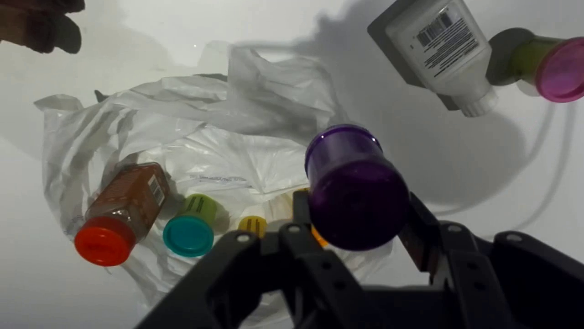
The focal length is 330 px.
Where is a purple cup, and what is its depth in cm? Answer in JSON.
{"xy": [359, 193], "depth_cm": 14.4}
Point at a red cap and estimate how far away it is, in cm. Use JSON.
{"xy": [104, 238], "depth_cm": 27.1}
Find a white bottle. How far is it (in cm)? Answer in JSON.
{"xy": [435, 33], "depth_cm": 26.5}
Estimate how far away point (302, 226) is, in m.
0.13
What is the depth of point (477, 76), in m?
0.28
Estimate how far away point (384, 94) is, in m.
0.33
